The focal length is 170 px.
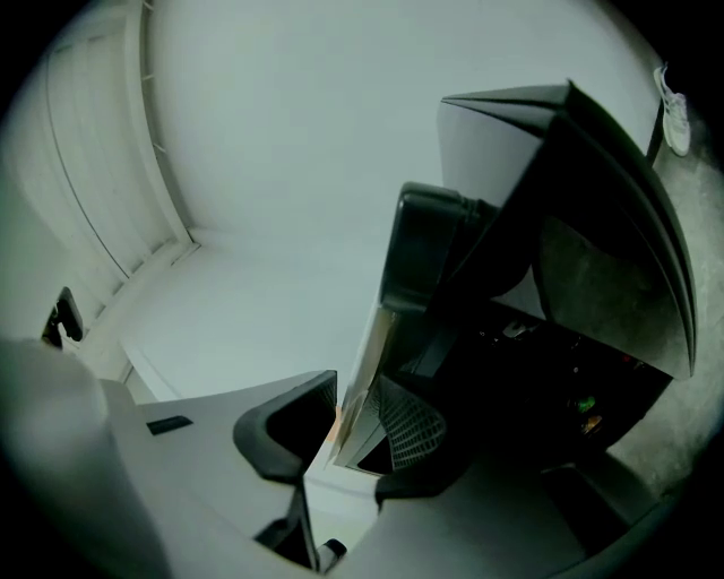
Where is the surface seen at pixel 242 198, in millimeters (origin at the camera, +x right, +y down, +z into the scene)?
(-651, -489, 765)

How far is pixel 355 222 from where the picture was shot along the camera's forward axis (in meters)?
0.71

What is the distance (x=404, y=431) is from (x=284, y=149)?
2.847 ft

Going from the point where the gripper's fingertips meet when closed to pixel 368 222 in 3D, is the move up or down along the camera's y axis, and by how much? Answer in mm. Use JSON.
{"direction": "up", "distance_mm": 330}

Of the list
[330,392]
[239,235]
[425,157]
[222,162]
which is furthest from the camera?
[239,235]

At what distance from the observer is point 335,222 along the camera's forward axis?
2.422 ft

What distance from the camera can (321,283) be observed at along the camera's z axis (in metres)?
0.93

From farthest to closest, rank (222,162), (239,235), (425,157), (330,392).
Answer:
(239,235) > (222,162) > (425,157) > (330,392)

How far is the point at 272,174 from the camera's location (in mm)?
643

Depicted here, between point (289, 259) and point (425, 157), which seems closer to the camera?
point (425, 157)

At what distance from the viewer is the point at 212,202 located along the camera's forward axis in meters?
0.84

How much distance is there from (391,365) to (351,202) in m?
0.69

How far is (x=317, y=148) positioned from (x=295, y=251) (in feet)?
1.76

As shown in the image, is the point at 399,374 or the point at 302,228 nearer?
the point at 399,374

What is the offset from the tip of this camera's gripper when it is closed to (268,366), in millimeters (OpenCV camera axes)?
(-394, 292, 541)

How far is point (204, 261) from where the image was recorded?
40.63 inches

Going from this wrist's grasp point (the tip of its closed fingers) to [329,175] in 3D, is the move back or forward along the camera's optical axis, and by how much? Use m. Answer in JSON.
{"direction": "forward", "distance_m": 0.496}

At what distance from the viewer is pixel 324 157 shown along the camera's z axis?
0.55 meters

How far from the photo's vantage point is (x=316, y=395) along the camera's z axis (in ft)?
0.25

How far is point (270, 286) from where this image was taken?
90.9 centimetres

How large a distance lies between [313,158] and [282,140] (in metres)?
0.16

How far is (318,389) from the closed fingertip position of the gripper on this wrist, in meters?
0.03

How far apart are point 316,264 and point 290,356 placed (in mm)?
498

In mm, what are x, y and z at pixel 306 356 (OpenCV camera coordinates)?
(-240, 301, 692)

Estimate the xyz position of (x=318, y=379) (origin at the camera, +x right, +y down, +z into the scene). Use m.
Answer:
(-0.023, 0.049, 0.084)

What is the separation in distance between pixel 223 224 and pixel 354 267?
3.179ft

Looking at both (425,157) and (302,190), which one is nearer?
(425,157)
